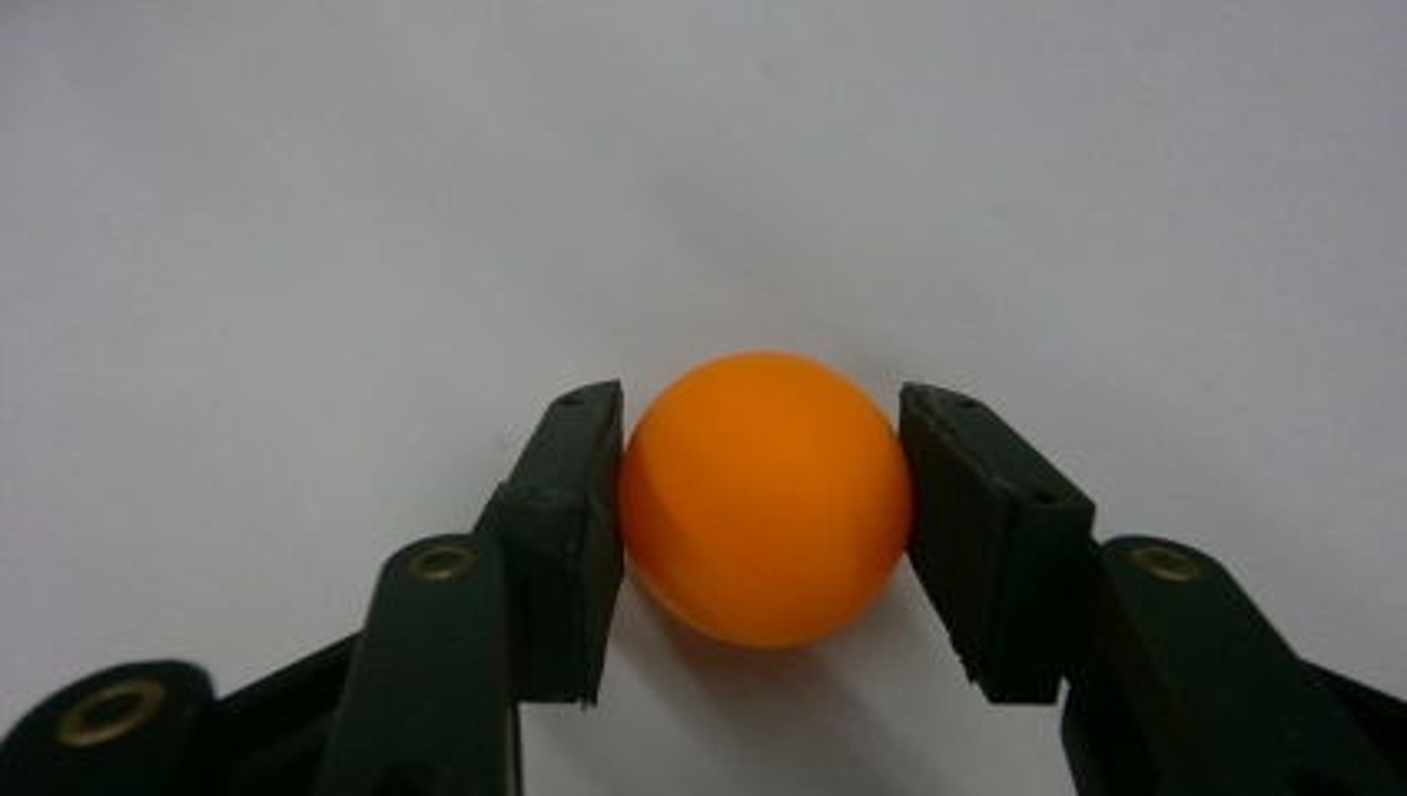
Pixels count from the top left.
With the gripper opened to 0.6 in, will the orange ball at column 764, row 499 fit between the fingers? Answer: No.
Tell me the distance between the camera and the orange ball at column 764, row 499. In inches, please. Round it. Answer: 3
